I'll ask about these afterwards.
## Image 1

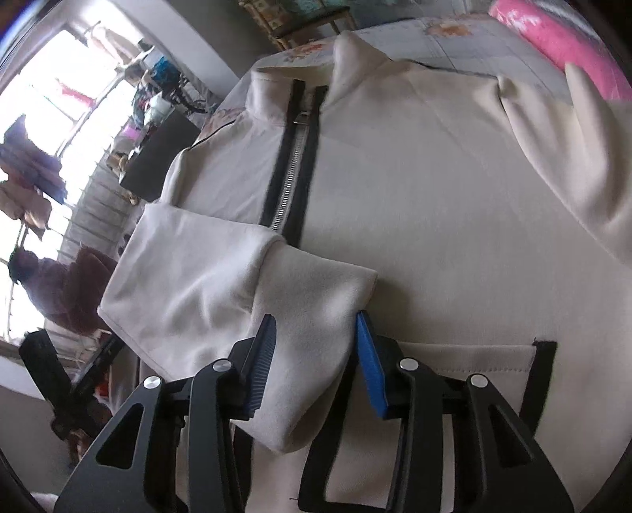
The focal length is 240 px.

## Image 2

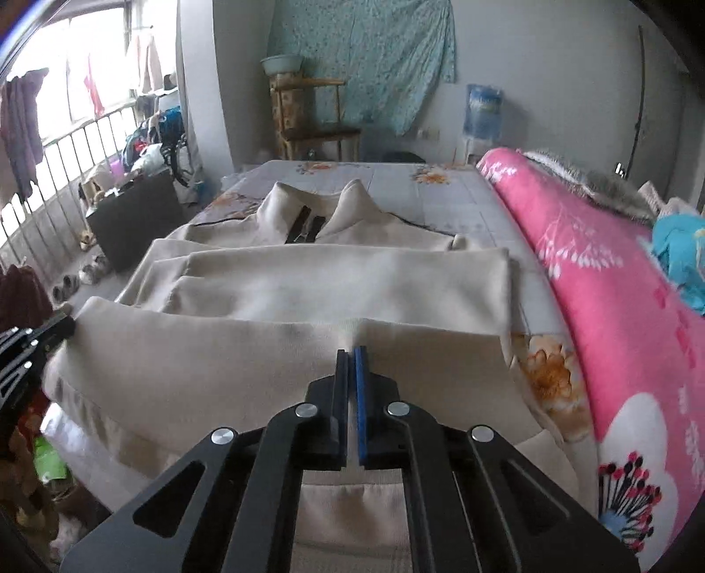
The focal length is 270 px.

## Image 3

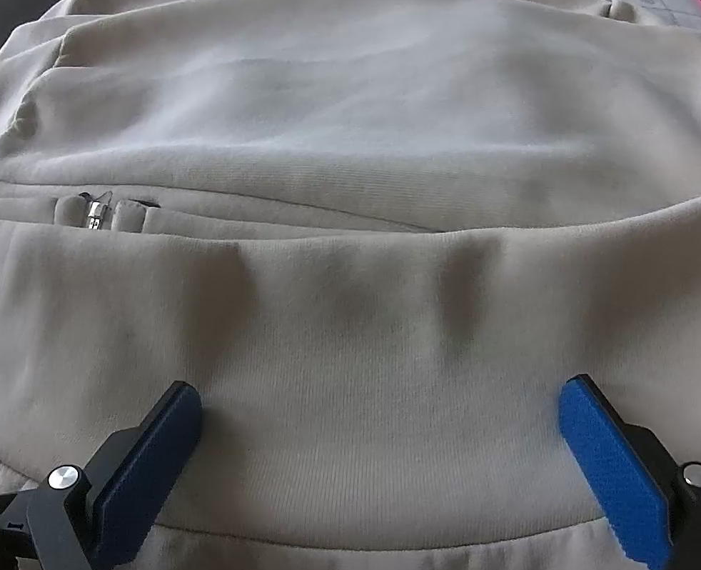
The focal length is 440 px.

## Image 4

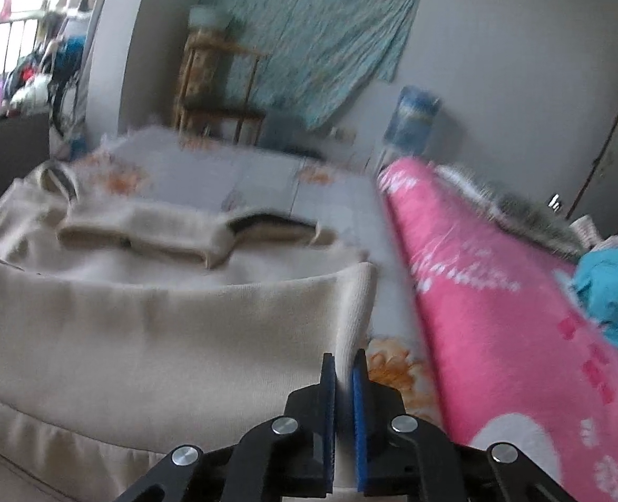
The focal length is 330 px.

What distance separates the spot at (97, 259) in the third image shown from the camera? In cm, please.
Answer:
12.4
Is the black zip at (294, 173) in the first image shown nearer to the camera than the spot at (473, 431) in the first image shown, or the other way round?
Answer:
spot at (473, 431) in the first image shown
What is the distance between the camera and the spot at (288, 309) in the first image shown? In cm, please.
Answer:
13.7
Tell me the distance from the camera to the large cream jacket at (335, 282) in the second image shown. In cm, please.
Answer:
27.9
